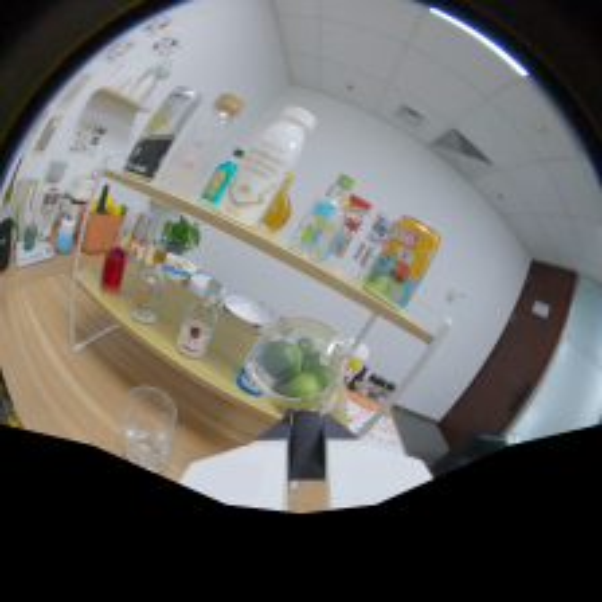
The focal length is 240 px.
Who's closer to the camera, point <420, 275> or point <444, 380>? Point <420, 275>
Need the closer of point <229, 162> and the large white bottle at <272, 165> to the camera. The large white bottle at <272, 165>
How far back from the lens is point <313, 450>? 100 mm
